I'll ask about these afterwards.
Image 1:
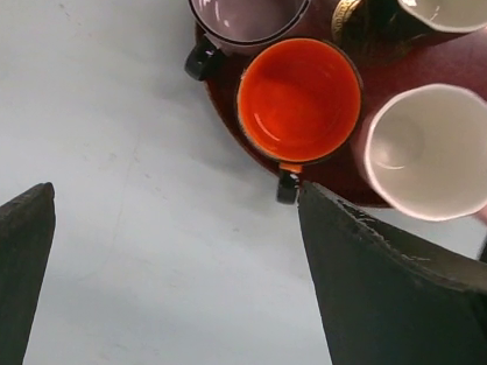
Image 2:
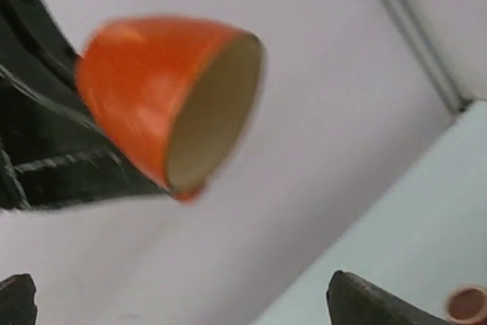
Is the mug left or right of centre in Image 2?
left
